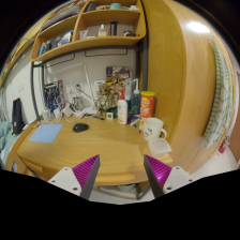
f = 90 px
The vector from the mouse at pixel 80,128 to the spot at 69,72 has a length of 535 millimetres.
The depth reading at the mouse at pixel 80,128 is 504 millimetres.
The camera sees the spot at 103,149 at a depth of 394 millimetres.
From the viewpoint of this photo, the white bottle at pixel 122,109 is 538 millimetres away.
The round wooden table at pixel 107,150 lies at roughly 388 millimetres from the camera.
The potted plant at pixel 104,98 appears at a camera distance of 687 millimetres.
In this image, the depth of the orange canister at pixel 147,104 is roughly 436 millimetres.
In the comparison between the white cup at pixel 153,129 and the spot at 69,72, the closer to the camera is the white cup at pixel 153,129.
